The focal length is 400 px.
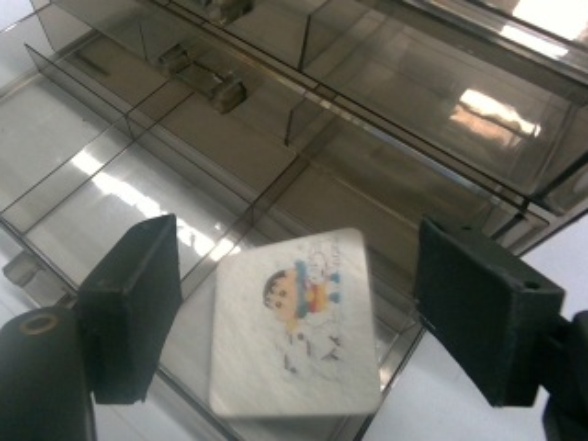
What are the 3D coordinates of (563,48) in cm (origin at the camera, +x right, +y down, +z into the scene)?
(5.2, -3.4, 8.2)

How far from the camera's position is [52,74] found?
204mm

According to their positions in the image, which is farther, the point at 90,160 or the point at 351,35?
the point at 90,160

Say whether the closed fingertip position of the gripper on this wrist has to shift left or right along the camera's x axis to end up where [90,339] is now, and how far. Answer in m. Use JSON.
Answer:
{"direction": "left", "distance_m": 0.035}

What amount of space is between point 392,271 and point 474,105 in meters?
0.086

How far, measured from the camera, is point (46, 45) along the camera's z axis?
21.3cm

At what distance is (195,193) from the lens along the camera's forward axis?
0.178m

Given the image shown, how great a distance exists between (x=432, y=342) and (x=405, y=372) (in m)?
0.017

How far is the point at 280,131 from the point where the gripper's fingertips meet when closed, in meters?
0.048

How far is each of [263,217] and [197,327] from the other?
0.055 metres

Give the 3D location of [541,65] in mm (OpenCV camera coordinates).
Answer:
(48, -30, 81)

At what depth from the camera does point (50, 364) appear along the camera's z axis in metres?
0.056

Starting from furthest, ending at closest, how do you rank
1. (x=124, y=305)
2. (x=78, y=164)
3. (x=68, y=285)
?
(x=78, y=164)
(x=68, y=285)
(x=124, y=305)

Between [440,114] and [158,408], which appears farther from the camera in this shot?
[158,408]

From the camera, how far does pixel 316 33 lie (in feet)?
0.351

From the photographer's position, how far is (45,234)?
0.160m

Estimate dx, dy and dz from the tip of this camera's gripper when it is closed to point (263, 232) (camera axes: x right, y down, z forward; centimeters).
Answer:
(-1.3, -0.1, 5.9)

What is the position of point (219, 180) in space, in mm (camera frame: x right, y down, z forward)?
(-35, -18, 182)

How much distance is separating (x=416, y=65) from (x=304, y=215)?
8.9 cm

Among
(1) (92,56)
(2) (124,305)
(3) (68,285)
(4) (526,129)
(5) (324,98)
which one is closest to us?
(2) (124,305)

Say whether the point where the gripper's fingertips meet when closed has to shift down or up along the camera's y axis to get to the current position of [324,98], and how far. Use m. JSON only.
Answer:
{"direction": "up", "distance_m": 0.043}

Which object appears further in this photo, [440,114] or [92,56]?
[92,56]

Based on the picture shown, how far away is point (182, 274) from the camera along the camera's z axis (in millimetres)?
159

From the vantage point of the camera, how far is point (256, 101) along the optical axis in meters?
0.138

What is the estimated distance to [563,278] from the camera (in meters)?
0.177

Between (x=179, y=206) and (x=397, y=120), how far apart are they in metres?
0.102

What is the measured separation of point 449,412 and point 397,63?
0.121 m
